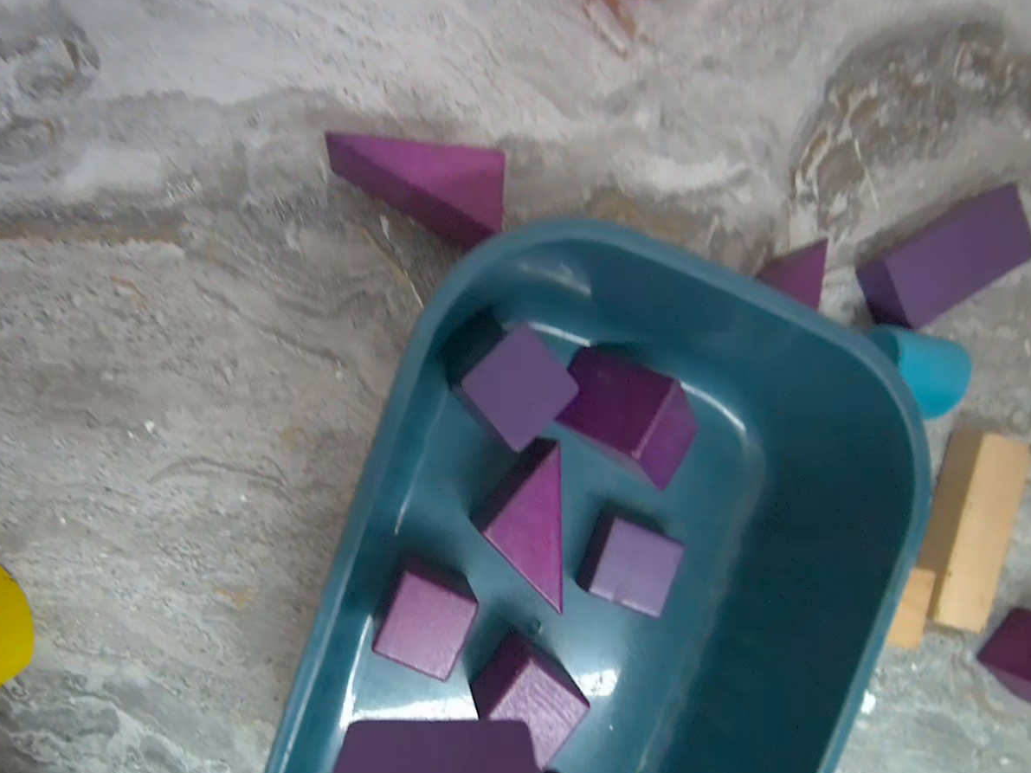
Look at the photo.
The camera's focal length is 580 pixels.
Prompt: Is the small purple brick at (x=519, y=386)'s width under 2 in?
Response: Yes.

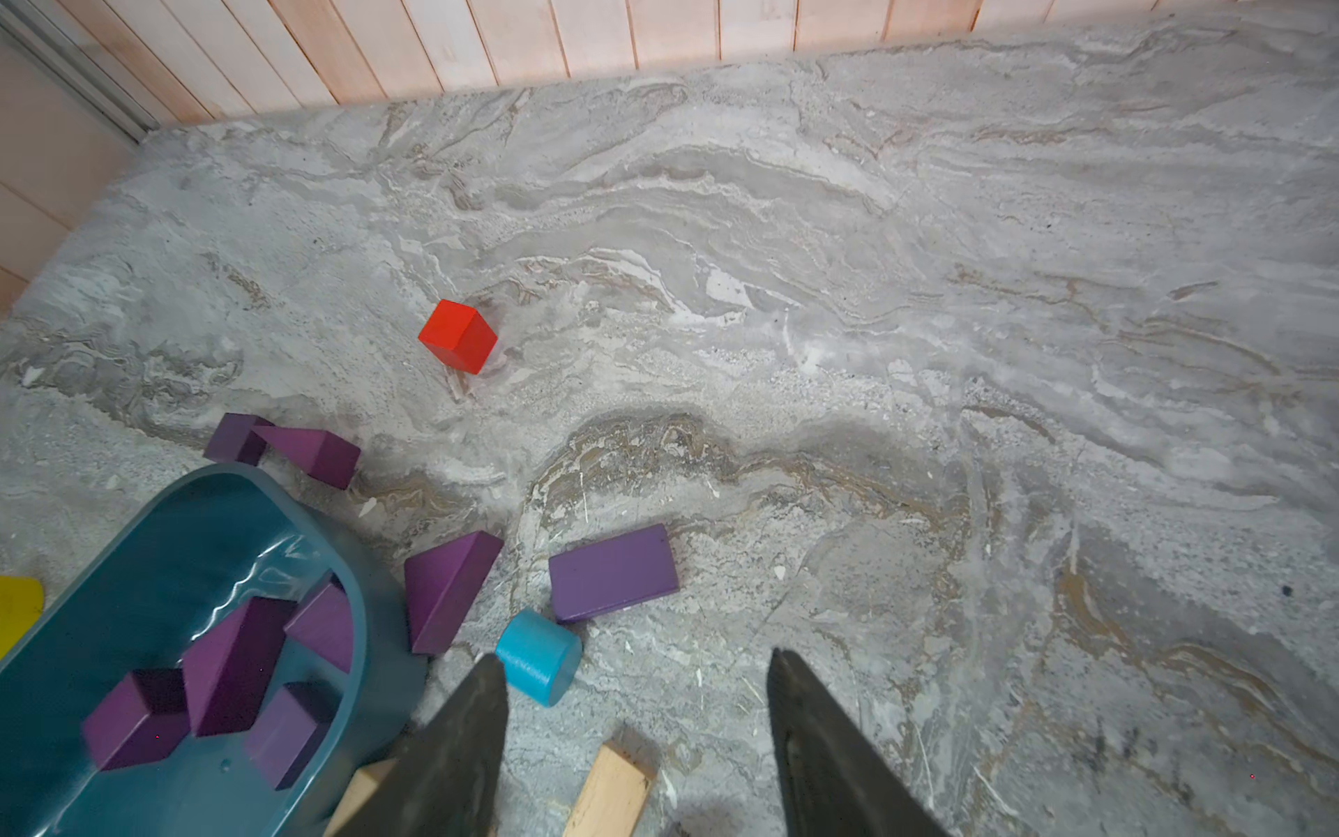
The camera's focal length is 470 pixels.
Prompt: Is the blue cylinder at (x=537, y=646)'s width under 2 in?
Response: Yes.

